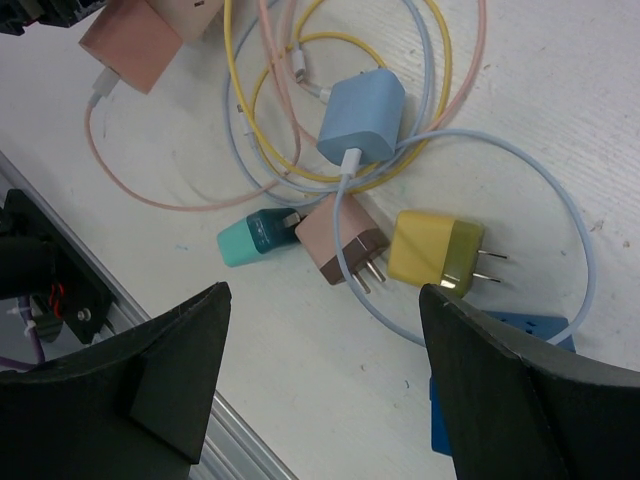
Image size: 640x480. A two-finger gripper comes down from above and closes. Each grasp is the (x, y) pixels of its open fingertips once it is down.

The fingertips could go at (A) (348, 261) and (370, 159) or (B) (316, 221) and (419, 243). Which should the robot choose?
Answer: B

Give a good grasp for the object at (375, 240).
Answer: [[305, 165], [442, 175]]

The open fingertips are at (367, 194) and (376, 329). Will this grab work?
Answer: No

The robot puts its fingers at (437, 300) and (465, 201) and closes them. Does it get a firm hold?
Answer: Yes

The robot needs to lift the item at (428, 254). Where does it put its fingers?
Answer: [[390, 233], [490, 263]]

